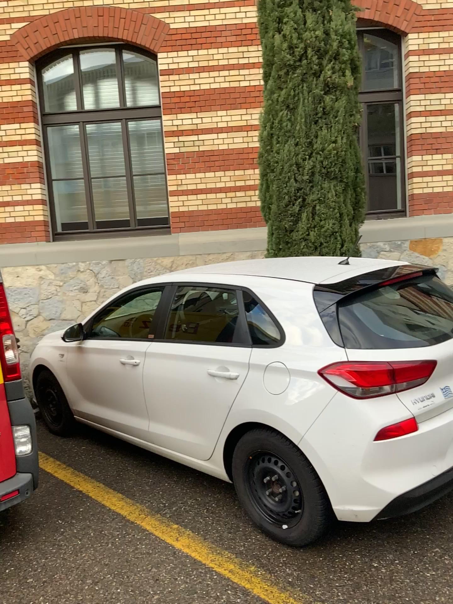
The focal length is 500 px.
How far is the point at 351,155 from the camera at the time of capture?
4.90 m

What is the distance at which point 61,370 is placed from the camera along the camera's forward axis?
4.37m

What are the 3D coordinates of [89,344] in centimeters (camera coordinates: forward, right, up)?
(396, -107, -39)

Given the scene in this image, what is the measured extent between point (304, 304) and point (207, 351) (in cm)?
68

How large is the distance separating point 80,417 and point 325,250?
2.74 meters

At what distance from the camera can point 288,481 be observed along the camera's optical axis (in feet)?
8.50

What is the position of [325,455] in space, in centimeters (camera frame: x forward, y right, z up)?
(238, 47, -76)

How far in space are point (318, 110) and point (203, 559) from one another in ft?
13.0

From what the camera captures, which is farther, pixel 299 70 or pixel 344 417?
pixel 299 70

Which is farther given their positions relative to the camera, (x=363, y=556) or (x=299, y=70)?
(x=299, y=70)

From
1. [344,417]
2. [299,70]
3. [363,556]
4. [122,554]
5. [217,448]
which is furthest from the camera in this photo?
[299,70]

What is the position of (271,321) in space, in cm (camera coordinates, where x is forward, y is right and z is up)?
(277, 25, -14)

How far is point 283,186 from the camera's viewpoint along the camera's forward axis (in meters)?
4.93

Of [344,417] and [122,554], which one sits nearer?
[344,417]

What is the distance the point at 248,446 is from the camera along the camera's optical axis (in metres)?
2.76

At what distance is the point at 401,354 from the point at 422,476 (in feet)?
1.86

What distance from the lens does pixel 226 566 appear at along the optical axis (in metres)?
2.51

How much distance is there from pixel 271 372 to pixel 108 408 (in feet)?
5.79

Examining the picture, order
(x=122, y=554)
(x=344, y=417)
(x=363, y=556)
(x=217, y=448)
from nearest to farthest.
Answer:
(x=344, y=417)
(x=363, y=556)
(x=122, y=554)
(x=217, y=448)

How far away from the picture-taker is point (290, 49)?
15.6ft

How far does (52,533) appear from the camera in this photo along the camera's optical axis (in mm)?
2943

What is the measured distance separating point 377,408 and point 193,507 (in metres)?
1.41

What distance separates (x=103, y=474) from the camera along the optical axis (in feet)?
11.9
